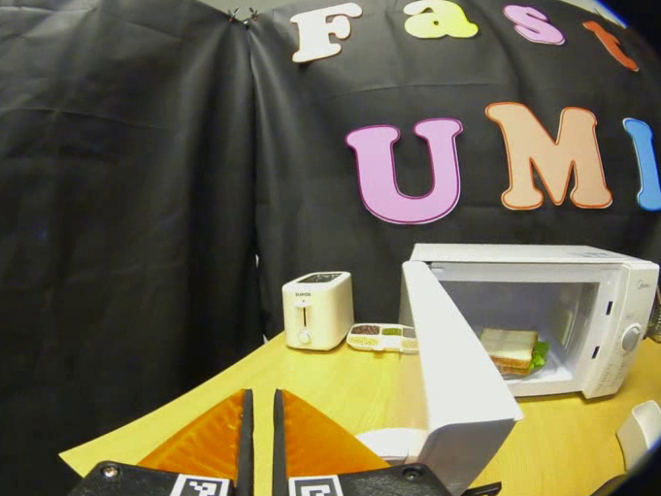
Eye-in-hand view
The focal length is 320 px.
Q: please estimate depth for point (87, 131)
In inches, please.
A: 15.9 inches.
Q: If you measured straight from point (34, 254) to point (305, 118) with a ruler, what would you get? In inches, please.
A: 31.6 inches.
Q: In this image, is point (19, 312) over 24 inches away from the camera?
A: No.
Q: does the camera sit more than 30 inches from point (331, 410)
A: No.
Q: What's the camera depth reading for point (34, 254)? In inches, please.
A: 12.5 inches.
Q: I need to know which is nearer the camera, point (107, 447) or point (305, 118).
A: Point (107, 447).
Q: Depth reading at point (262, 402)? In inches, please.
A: 15.2 inches.
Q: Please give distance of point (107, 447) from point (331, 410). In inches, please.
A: 11.8 inches.
